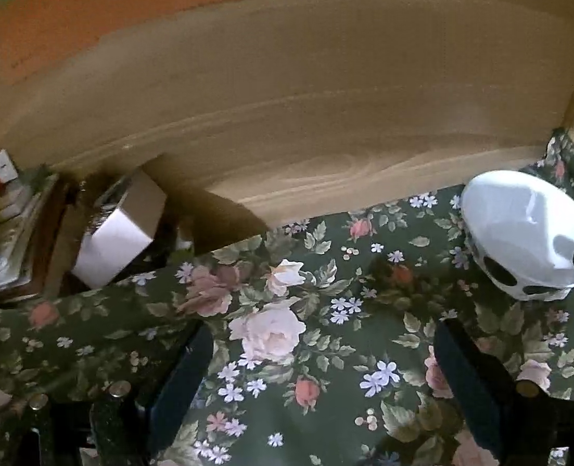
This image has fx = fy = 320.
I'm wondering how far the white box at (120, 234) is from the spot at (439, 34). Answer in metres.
0.266 m or so.
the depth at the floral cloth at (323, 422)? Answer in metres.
Maybe 0.182 m.
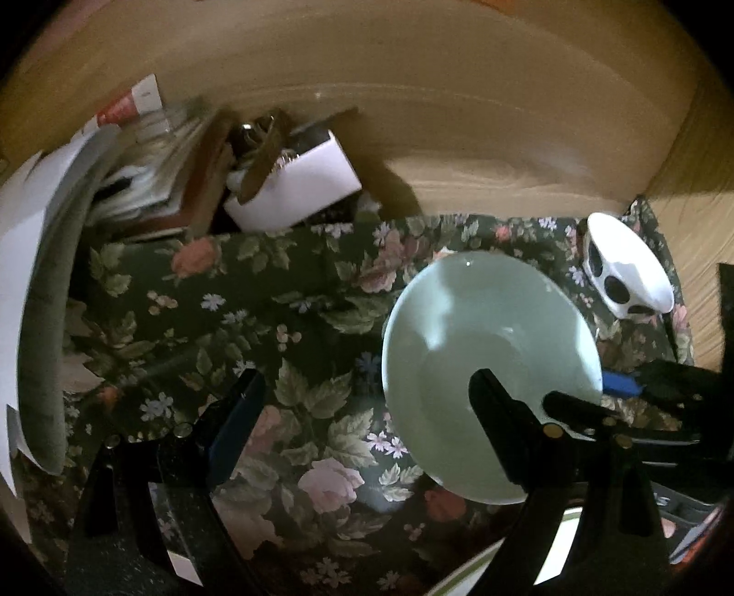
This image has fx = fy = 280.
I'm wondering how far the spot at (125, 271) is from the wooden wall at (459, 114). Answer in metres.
0.235 m or so.
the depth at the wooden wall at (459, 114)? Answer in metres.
Maybe 0.177 m.
